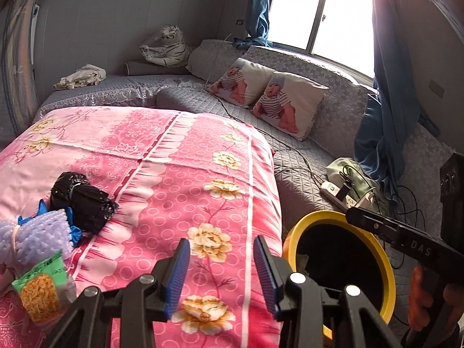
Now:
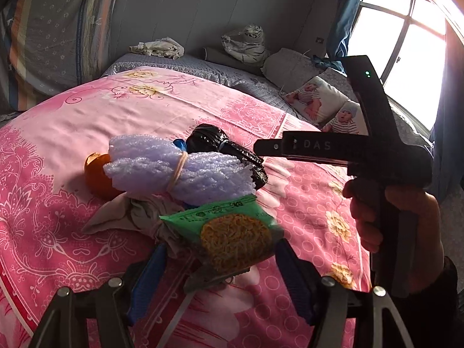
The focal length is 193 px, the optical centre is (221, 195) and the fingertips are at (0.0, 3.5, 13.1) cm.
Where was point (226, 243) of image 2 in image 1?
[31, 301]
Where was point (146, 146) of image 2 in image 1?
out of view
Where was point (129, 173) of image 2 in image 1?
out of view
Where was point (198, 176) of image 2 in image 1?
[24, 245]
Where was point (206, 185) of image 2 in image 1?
[29, 251]
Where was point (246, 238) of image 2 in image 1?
[41, 296]
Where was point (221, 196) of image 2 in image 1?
[42, 257]
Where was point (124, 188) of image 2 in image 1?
[2, 262]
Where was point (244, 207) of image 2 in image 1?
[49, 265]
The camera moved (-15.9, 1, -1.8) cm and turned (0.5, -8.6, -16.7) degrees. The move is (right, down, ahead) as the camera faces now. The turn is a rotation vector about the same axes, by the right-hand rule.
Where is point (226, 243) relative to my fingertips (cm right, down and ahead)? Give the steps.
In image 1: (31, 301)
Lens distortion: too large to triangulate
Depth: about 11.5 cm
Right of the camera = (x - centre x) * depth / focal length = (226 - 221) * 11.5 / 193 = 0.3 cm
Down from the camera = (y - centre y) * depth / focal length = (243 - 195) * 11.5 / 193 = 2.9 cm
Offset = (right, down, depth) - fingertips = (0.3, 2.9, 11.5) - (0.0, 3.5, 13.1) = (0.3, -0.6, -1.6) cm
Would closing now pinch that exact spot? yes
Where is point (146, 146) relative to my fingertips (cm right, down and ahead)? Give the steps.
In image 1: out of view, so can't triangulate
Depth: about 13.7 cm
Right of the camera: about -5.7 cm
Down from the camera: about -3.7 cm
Offset = (right, down, depth) - fingertips = (-5.7, -3.7, 13.7) - (0.0, 3.5, 13.1) = (-5.7, -7.2, 0.6) cm
Would closing now pinch that exact spot? no
